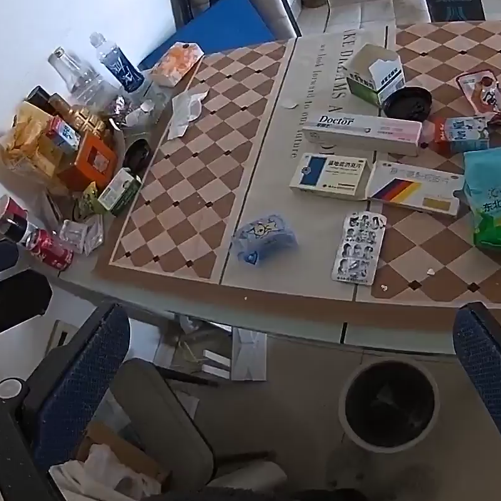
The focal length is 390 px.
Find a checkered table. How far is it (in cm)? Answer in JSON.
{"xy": [181, 227], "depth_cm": 68.8}
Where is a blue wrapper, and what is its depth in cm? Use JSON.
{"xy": [265, 237], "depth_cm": 57.9}
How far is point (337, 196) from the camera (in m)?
0.604
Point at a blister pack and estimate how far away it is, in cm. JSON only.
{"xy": [359, 248], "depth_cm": 54.7}
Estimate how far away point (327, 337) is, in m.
0.497
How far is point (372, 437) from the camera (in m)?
0.807
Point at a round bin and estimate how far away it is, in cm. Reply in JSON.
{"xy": [389, 403], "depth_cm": 92.4}
